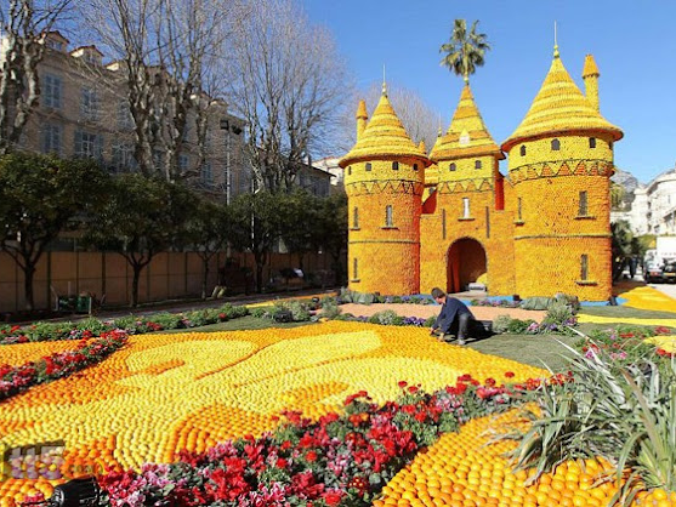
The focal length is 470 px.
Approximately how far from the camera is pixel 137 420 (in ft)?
21.3

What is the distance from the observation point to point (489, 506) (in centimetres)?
409

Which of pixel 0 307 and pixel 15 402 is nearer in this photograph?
pixel 15 402

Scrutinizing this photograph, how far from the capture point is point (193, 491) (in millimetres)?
4174

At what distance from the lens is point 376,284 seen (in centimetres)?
2475

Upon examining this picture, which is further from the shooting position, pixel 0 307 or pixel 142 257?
pixel 142 257

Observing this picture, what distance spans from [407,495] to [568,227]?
19387 mm

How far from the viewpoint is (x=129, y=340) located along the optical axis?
12.6 meters

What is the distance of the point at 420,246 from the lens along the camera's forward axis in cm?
2541

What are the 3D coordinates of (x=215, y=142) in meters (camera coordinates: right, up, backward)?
(-10.14, 9.18, -38.92)

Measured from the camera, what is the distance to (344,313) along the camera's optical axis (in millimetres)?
17302

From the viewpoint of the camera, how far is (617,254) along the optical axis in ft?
111

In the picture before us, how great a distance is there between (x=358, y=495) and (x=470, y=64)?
133 ft

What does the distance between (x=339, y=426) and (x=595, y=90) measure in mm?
23330

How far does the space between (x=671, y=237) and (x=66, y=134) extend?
50952 mm

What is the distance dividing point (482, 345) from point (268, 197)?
22.0 m

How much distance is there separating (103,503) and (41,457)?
1.77 m

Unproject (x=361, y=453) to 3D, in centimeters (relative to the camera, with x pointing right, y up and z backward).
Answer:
(23, -203, -480)

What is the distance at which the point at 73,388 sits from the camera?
26.7 feet

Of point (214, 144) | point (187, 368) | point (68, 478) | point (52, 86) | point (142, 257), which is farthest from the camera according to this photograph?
point (214, 144)

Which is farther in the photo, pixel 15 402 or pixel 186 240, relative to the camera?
pixel 186 240

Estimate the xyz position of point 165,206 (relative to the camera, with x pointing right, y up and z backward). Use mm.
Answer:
(-8179, 2218, -22307)

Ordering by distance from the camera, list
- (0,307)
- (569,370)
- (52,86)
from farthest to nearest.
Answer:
(52,86) > (0,307) > (569,370)
